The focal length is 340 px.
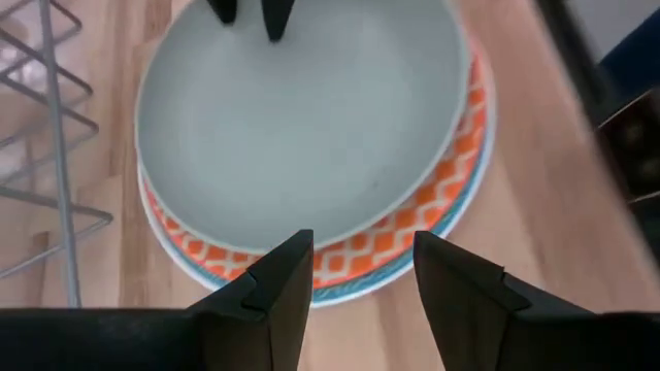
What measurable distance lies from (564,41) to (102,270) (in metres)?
0.343

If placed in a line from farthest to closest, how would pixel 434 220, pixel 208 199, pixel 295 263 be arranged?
pixel 208 199 > pixel 434 220 > pixel 295 263

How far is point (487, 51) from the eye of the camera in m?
0.213

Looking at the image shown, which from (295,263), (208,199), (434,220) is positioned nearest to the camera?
(295,263)

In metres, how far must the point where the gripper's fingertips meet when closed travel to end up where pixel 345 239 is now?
0.060

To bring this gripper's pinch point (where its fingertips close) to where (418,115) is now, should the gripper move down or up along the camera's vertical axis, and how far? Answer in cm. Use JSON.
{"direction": "up", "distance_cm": 5.9}

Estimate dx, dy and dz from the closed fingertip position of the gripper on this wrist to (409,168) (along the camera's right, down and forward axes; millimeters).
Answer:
(30, -30, 65)

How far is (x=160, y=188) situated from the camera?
7.88 inches

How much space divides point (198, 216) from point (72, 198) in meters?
0.148

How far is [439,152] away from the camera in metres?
0.167

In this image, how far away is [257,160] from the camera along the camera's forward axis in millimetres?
206

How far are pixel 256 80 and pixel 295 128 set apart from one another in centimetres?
4.7

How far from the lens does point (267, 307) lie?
0.059m

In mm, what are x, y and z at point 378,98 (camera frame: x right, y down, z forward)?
(27, -53, 196)

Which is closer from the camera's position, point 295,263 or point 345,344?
point 295,263

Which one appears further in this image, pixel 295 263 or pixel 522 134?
pixel 522 134

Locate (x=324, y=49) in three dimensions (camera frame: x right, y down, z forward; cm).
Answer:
(-0.6, -8.9, 21.5)

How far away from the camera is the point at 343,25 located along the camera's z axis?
0.215 metres

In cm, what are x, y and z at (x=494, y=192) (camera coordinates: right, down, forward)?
(9.1, 0.2, 18.9)

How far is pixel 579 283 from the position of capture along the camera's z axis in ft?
0.546

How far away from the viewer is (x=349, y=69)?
0.678ft

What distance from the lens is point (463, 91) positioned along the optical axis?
0.170 meters

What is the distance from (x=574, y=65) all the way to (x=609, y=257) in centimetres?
11.2

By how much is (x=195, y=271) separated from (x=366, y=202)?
0.339 ft

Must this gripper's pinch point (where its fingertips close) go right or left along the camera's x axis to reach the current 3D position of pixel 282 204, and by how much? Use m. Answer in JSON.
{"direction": "left", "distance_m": 0.040}

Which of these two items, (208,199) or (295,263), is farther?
(208,199)

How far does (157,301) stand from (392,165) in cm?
17.8
